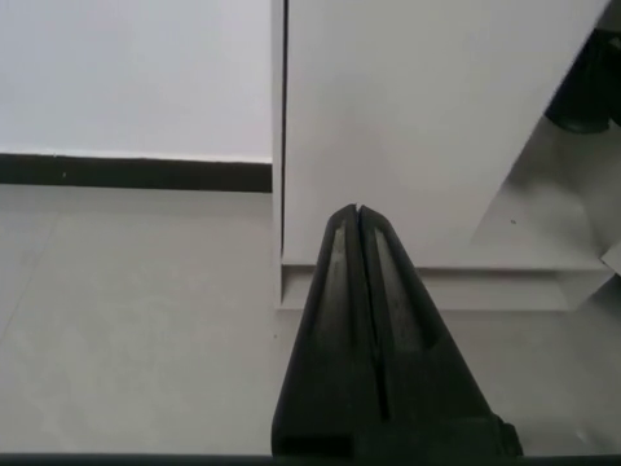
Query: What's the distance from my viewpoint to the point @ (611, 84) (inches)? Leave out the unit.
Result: 15.6
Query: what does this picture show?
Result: it's a view past a black gripper toward a white cabinet-like unit standing on a light floor by a wall.
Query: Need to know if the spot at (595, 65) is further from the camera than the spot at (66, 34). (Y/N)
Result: N
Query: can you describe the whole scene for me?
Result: a black gripper points out over a pale floor toward a white cabinet-like piece of furniture. on the left there's a white wall with a dark baseboard, and a dark object is partly visible at the right edge.
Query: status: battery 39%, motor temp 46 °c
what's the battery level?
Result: 39%
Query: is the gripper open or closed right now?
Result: it looks closed, with the two fingers together.
